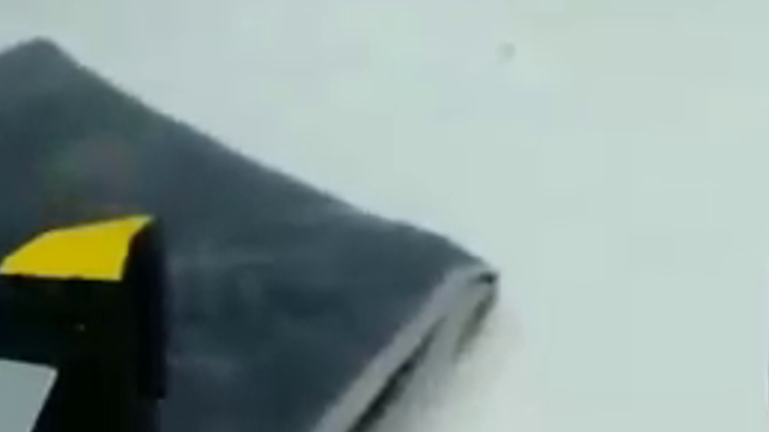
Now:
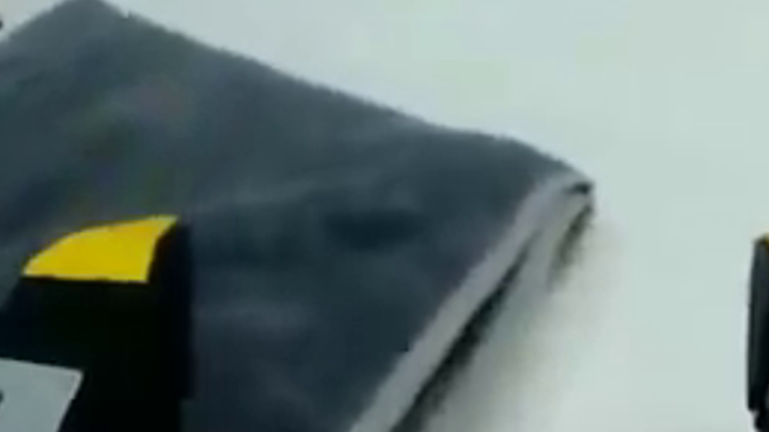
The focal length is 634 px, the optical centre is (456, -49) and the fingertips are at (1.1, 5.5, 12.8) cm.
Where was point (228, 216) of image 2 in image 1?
[175, 274]
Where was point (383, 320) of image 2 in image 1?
[312, 375]
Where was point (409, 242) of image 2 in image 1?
[337, 312]
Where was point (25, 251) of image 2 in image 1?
out of view
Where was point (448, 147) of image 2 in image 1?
[374, 232]
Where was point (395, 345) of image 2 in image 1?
[324, 395]
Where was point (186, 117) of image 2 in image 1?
[134, 176]
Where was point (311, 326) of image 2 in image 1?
[250, 376]
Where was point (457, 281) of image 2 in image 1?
[378, 348]
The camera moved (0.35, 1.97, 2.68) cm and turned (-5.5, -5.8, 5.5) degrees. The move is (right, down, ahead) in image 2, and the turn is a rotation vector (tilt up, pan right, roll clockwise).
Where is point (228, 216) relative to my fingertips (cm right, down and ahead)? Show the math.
In image 1: (175, 274)
Lens distortion: too large to triangulate
Depth ≈ 17.6 cm
Right of the camera ≈ -7.1 cm
Down from the camera ≈ 8.3 cm
From the fingertips = (right, down, depth) − fingertips = (-7.1, 8.3, 17.6) − (1.1, 5.5, 12.8) = (-8.2, 2.8, 4.8) cm
Between the fingers? no
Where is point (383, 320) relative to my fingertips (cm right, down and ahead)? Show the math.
In image 1: (312, 375)
Lens distortion: too large to triangulate
Depth ≈ 14.0 cm
Right of the camera ≈ -1.9 cm
Down from the camera ≈ 9.3 cm
From the fingertips = (right, down, depth) − fingertips = (-1.9, 9.3, 14.0) − (1.1, 5.5, 12.8) = (-3.0, 3.8, 1.2) cm
Between the fingers? no
